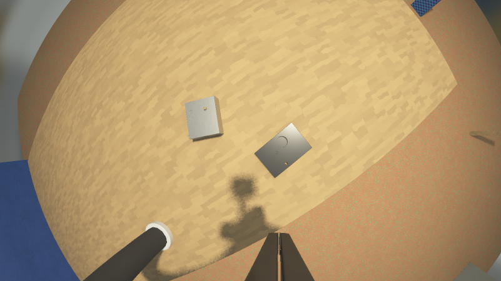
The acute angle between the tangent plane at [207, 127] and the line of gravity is 90°.
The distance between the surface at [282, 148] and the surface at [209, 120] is 0.175 m.
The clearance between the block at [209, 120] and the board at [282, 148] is 0.086 m.
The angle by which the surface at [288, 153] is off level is 0°.
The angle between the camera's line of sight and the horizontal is 83°.
